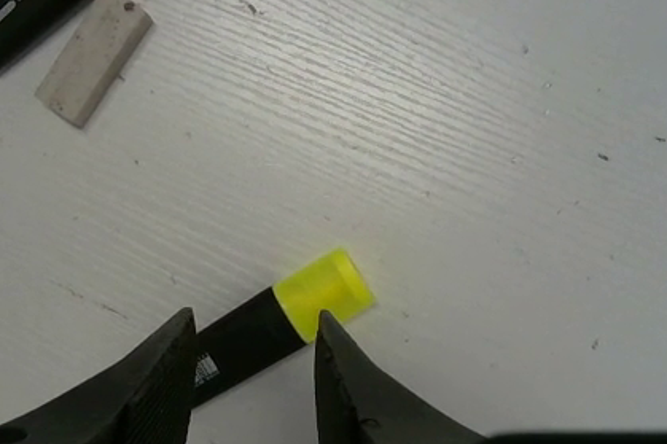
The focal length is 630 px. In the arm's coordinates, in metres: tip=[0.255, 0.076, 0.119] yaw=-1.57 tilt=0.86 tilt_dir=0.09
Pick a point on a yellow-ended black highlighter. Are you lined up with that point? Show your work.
Yellow-ended black highlighter: at (271, 325)
Where the gripper would land if lowered vertically: (290, 289)
Error right in the image ≈ -0.007 m
Error up in the image ≈ -0.014 m
Image right, in the arm's axes = (cos(yaw), sin(yaw)) = (cos(-1.57), sin(-1.57)) = (0.001, -1.000)
Image up, in the arm's axes = (-sin(yaw), cos(yaw)) = (1.000, 0.001)
Move = error right × image right + error up × image up = -0.007 × (0.001, -1.000) + (-0.014) × (1.000, 0.001) = (-0.014, 0.007) m
Goal = tip + move = (0.255, 0.076) + (-0.014, 0.007) = (0.241, 0.083) m
Length of the move = √((-0.014)² + 0.007²) = 0.016 m
Lined up (within 0.02 m)? 0.016 < 0.02, so yes
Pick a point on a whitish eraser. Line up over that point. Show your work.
Whitish eraser: at (115, 23)
Where the gripper would land if lowered vertically: (290, 289)
Error right in the image ≈ -0.070 m
Error up in the image ≈ 0.105 m
Image right, in the arm's axes = (cos(yaw), sin(yaw)) = (cos(-1.57), sin(-1.57)) = (0.001, -1.000)
Image up, in the arm's axes = (-sin(yaw), cos(yaw)) = (1.000, 0.001)
Move = error right × image right + error up × image up = -0.070 × (0.001, -1.000) + 0.105 × (1.000, 0.001) = (0.105, 0.070) m
Goal = tip + move = (0.255, 0.076) + (0.105, 0.070) = (0.360, 0.146) m
Length of the move = √(0.105² + 0.070²) = 0.126 m
Lined up to begin with (within 0.02 m)? 0.126 ≥ 0.02, so no
